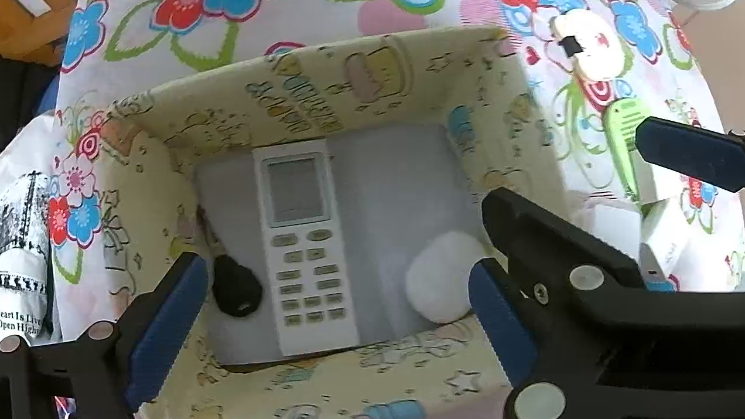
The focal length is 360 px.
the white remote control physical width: 0.043 m
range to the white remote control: 0.192 m
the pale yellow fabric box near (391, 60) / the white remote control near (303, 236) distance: 0.103 m
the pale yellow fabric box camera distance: 0.156 m
